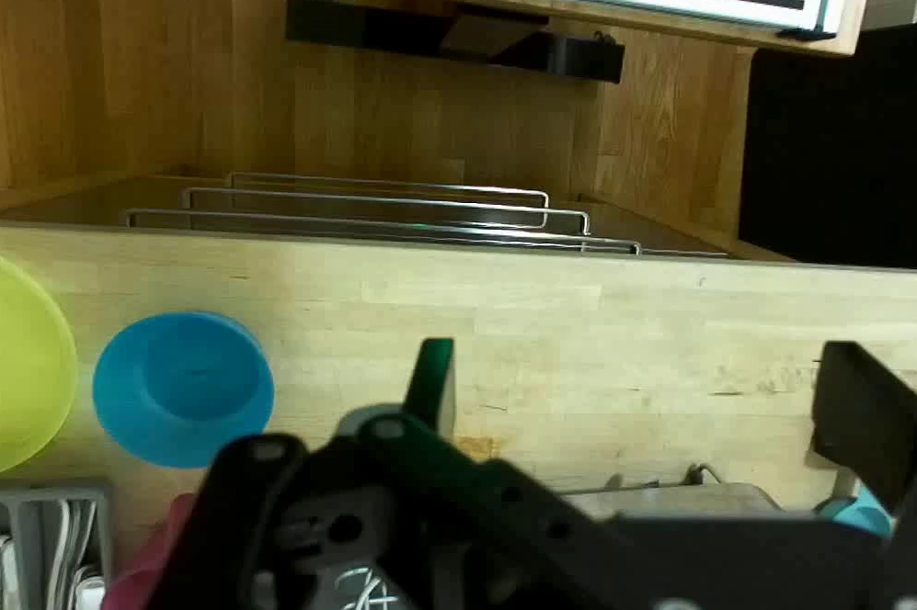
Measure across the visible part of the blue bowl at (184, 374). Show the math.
Physical span ≈ 11.3 cm
Edges: (183, 312), (183, 468)
Span in pixels = 468 - 312 = 156 px
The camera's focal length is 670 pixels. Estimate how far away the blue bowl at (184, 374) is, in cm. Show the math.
Depth = focal length · physical span / span in pixels = 670 · 11.3 / 156 = 48.5 cm
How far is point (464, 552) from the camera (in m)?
0.094
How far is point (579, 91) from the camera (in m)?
1.412
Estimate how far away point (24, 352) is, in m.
0.496
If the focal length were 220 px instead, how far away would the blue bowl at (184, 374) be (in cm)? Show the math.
Depth = focal length · physical span / span in pixels = 220 · 11.3 / 156 = 15.9 cm
